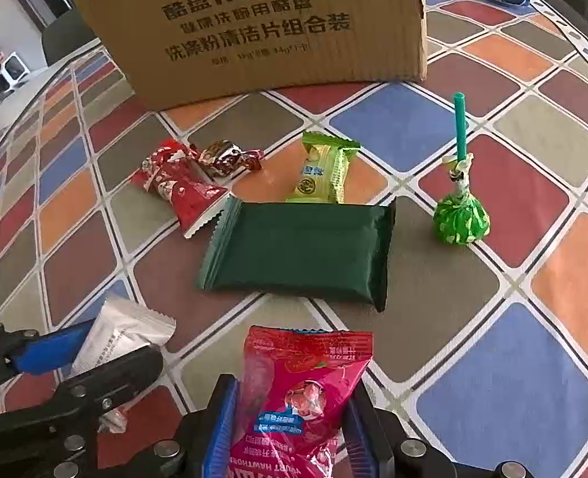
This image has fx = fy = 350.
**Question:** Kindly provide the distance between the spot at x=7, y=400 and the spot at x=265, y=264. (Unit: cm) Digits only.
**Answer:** 21.3

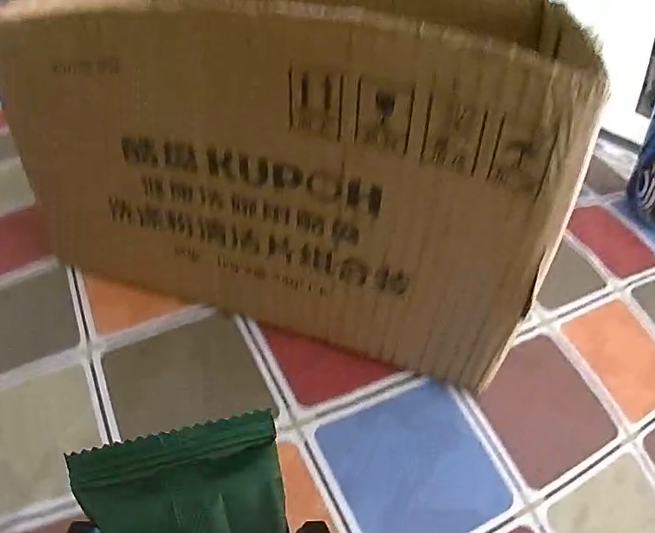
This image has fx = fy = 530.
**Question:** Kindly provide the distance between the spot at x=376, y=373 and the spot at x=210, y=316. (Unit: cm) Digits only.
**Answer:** 8.3

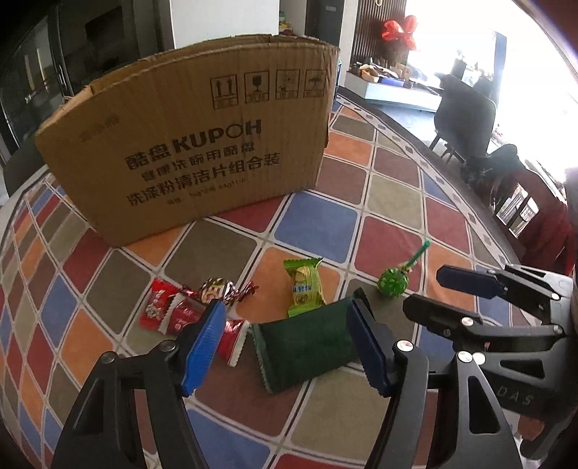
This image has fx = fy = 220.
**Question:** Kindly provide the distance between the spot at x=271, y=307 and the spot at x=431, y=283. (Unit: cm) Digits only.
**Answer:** 14.9

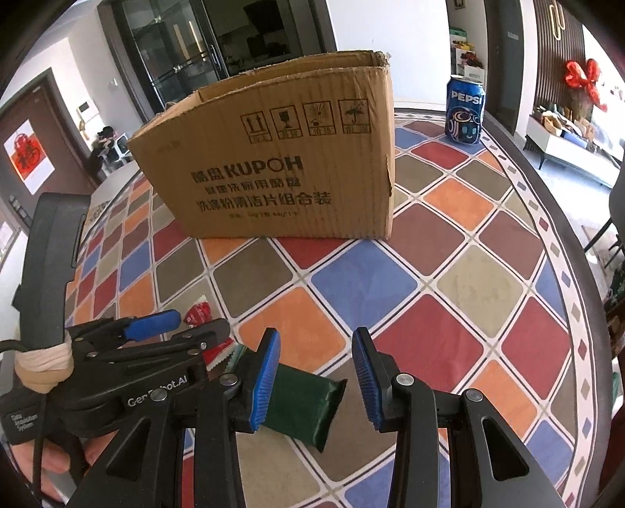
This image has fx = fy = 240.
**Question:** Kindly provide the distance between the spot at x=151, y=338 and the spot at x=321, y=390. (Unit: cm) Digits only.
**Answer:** 17.6

